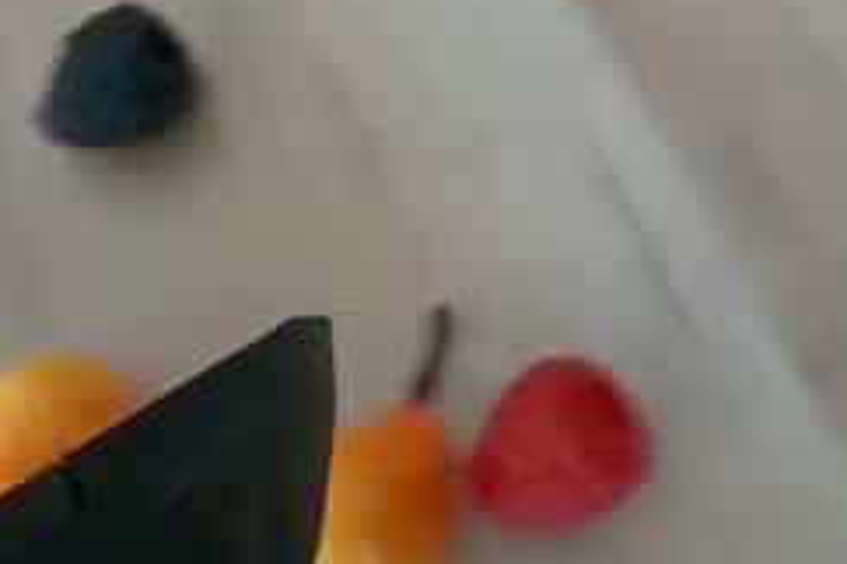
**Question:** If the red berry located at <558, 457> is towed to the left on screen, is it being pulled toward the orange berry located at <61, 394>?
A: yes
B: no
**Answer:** A

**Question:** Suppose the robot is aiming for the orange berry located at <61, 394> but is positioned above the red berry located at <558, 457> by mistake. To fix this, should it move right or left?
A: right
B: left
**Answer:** B

